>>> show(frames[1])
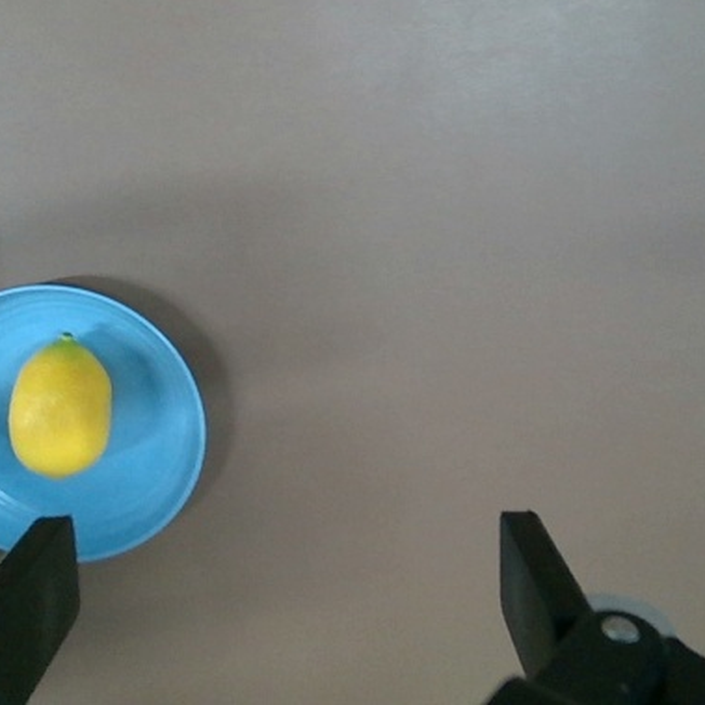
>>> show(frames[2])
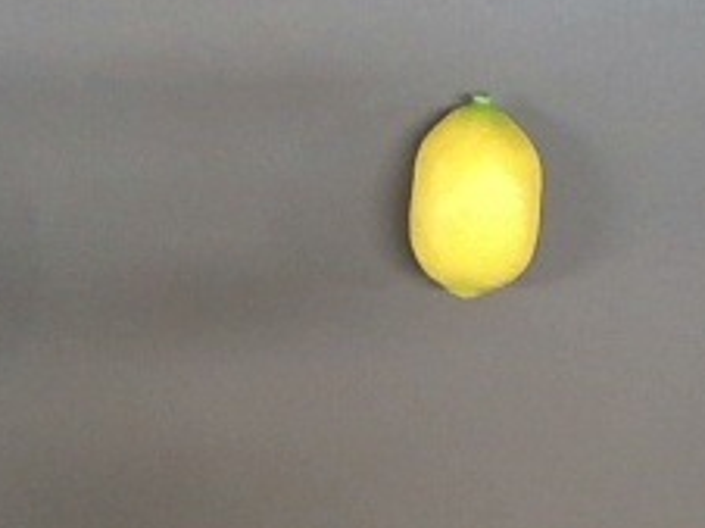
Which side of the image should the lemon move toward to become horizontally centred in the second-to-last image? Right
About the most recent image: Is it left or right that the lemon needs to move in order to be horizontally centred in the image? Left
